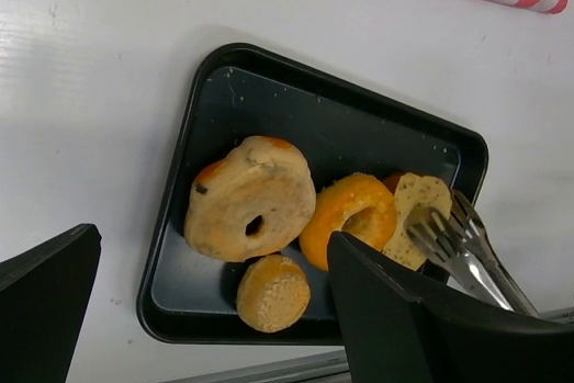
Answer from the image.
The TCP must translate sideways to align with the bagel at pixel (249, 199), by 2 centimetres right.
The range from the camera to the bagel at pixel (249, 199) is 31 centimetres.
